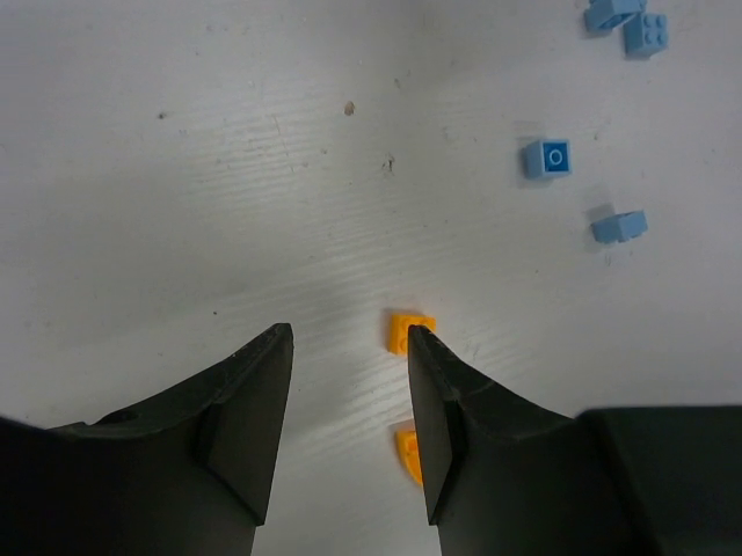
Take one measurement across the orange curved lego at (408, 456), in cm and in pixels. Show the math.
True size ≈ 2.0 cm
Endpoints: (405, 431), (411, 477)
Size in pixels = sqrt((411 - 405)^2 + (477 - 431)^2) = 46 px
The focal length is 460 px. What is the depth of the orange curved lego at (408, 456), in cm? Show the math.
Distance = focal length * true size / size in pixels = 460 * 2.0 / 46 = 20.0 cm
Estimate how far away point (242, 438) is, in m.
0.092
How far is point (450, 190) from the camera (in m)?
0.195
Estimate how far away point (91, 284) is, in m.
0.154
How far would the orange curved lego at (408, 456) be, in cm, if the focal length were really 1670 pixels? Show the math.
Distance = focal length * true size / size in pixels = 1670 * 2.0 / 46 = 72.6 cm
